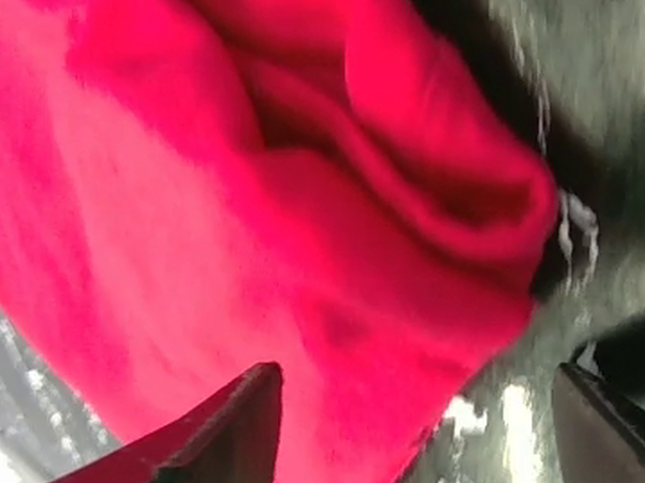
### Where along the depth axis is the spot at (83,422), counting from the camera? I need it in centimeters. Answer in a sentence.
Relative to the camera, the spot at (83,422) sits at a depth of 48.2 cm.

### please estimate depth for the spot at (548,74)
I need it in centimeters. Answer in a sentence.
The spot at (548,74) sits 11.9 cm from the camera.

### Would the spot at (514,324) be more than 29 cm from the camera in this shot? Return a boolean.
False

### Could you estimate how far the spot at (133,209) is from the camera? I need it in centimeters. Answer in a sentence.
In this image, the depth of the spot at (133,209) is roughly 17.5 cm.

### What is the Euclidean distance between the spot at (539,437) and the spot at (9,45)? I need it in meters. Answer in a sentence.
The Euclidean distance from the spot at (539,437) to the spot at (9,45) measures 0.158 m.

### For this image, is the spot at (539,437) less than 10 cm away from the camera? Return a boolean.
False

